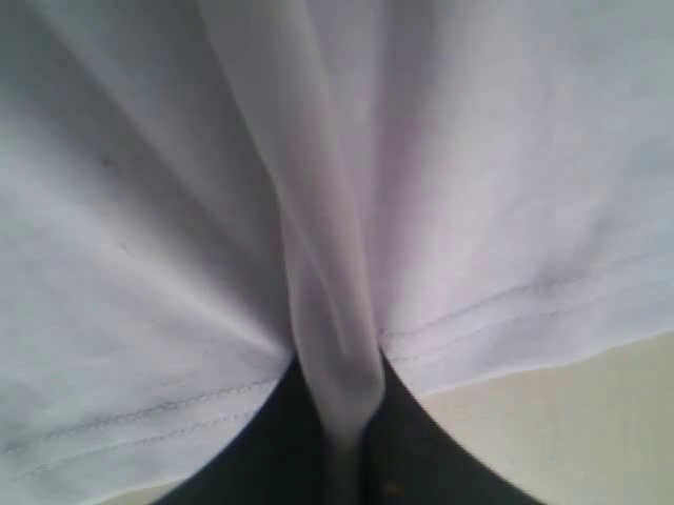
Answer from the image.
Prompt: How far does the camera sit from the spot at (183, 135), in cm? No need to be exact. Tell me briefly.
Response: 10 centimeters or so.

Prompt: How far does the spot at (270, 410) lie from the point of view of this shot, in cm? No need to be exact. Tell me briefly.
Response: Looks like 8 centimeters.

Prompt: how far away is the spot at (632, 234) from the camera in this shot
(Unit: cm) No need to be exact. Tell me briefly.
Response: About 12 centimeters.

